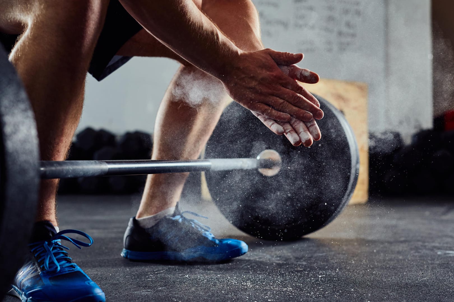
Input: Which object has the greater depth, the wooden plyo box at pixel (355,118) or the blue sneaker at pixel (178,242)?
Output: the wooden plyo box
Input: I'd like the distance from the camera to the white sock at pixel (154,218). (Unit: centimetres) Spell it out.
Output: one hundred fifty-six centimetres
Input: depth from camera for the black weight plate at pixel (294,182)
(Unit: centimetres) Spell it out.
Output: one hundred sixty-four centimetres
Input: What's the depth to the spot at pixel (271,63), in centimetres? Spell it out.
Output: one hundred thirty-five centimetres
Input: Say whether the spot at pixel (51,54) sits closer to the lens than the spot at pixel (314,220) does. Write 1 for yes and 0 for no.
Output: 1
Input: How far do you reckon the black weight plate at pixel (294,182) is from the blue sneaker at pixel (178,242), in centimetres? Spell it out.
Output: thirty-five centimetres
